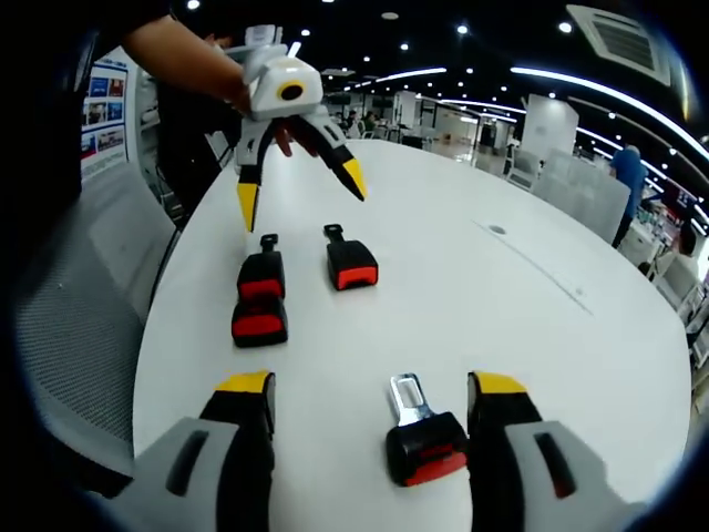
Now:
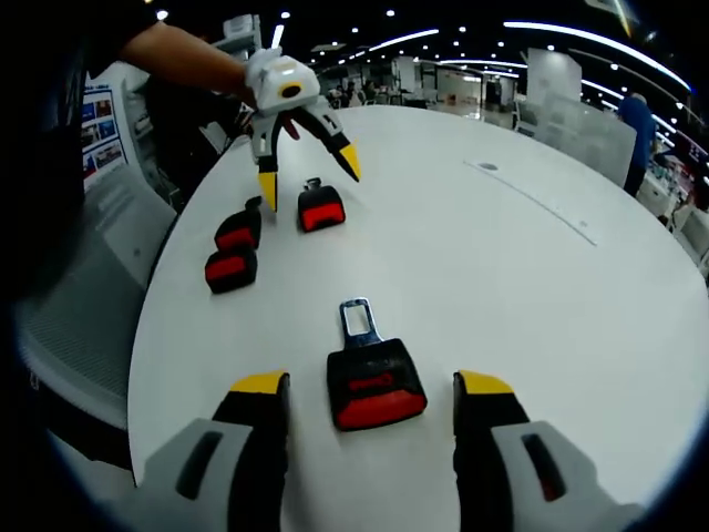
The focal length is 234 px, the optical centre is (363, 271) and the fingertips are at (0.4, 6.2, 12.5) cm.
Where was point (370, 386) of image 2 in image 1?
[434, 455]
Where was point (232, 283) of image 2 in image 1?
[262, 340]
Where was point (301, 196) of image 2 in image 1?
[330, 249]
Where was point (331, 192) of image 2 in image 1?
[364, 251]
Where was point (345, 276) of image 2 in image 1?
[384, 346]
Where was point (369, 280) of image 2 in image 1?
[408, 350]
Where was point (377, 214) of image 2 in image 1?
[401, 275]
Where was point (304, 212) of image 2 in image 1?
[339, 271]
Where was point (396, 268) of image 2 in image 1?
[430, 339]
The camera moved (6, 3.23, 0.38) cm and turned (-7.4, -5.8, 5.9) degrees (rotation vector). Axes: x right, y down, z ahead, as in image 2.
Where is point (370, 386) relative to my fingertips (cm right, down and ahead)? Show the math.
Match in image 1: (434, 455)
Lens distortion: too large to triangulate
Estimated depth ≈ 10.2 cm
Right of the camera ≈ 0.3 cm
Down from the camera ≈ 5.5 cm
From the fingertips = (right, down, depth) - fingertips = (0.3, 5.5, 10.2) - (0.4, 6.2, 12.5) = (-0.1, -0.7, -2.3) cm
Would closing now pinch that exact spot? yes
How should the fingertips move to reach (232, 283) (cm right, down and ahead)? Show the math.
Match in image 1: (262, 340)
Lens distortion: too large to triangulate
Estimated depth ≈ 19.0 cm
Right of the camera ≈ -12.0 cm
Down from the camera ≈ 1.1 cm
From the fingertips = (right, down, depth) - fingertips = (-12.0, 1.1, 19.0) - (0.4, 6.2, 12.5) = (-12.4, -5.1, 6.5) cm
Would closing now pinch that exact spot? no
